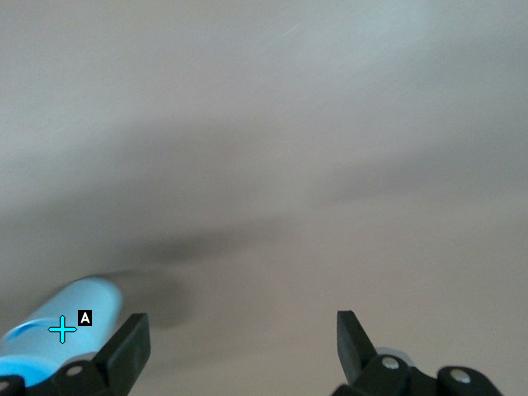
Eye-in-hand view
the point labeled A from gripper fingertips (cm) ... 18.7
